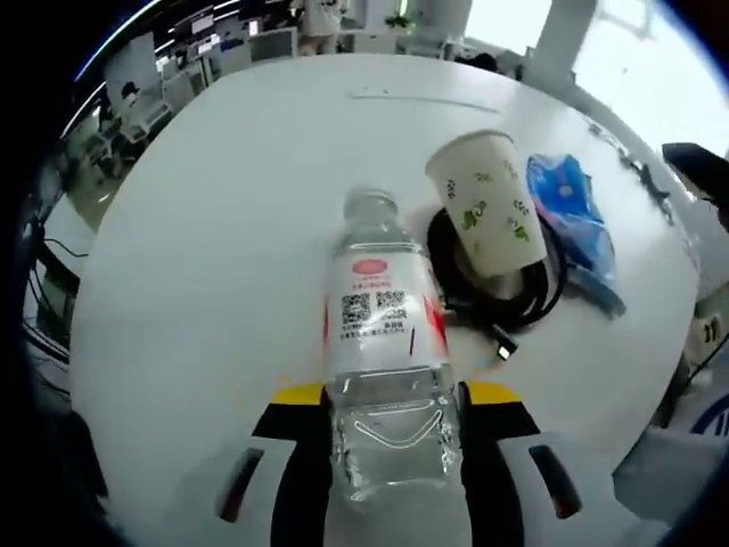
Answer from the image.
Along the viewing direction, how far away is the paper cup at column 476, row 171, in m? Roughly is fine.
0.12 meters
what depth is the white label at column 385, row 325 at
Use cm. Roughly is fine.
9 centimeters
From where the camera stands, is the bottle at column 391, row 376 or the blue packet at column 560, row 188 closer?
The bottle
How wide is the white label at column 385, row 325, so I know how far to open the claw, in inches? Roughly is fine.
2 inches
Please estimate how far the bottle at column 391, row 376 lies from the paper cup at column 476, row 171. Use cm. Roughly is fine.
11 centimeters
